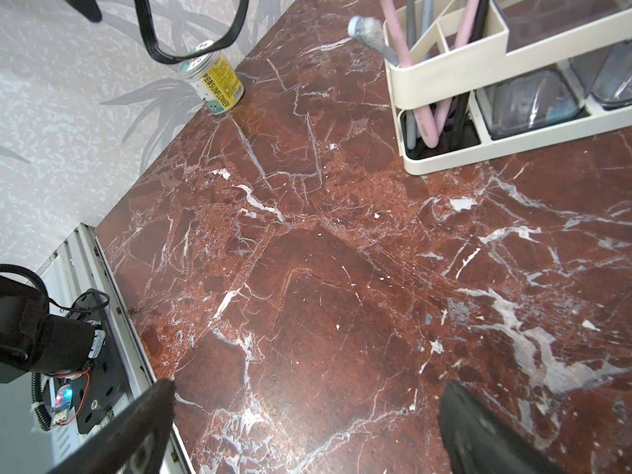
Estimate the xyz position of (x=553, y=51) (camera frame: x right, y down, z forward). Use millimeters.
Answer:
(162, -118, 191)

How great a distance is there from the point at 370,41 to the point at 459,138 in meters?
0.139

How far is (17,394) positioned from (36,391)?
65 millimetres

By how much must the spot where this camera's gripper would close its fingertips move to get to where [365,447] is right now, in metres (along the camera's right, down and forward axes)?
(0.041, 0.097, 0.107)

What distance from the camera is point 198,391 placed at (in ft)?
0.898

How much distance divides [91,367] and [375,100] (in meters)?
0.497

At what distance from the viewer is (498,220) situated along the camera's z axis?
0.239 metres

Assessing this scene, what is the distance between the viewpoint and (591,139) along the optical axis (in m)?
0.240

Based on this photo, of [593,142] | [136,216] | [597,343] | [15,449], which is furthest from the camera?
[136,216]

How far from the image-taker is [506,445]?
0.067 m

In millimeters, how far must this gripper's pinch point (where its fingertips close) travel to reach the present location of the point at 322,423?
154

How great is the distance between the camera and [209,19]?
0.565m

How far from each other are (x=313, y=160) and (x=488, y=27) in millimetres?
211

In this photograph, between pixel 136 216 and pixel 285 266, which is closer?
pixel 285 266

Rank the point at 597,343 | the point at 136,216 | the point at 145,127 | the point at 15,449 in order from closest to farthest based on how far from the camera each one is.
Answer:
1. the point at 597,343
2. the point at 15,449
3. the point at 136,216
4. the point at 145,127

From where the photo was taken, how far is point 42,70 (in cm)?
42.7

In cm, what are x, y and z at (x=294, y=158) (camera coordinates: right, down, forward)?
(-3.1, -10.2, 37.5)

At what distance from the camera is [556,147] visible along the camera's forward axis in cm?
24.9

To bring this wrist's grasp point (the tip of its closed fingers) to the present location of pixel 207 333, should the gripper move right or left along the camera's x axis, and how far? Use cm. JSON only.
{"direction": "left", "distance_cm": 12.2}

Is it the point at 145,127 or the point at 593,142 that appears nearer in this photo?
the point at 593,142

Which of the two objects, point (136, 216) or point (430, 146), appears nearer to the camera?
point (430, 146)

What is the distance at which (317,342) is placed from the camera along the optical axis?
250 mm

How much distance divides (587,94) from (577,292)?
15.8cm

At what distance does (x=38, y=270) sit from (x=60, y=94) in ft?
1.096

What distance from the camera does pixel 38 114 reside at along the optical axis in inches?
17.48

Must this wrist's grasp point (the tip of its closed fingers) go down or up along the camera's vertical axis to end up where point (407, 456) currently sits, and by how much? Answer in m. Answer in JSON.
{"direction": "down", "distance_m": 0.093}

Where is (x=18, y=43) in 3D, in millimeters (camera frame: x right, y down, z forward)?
(-470, -286, 399)
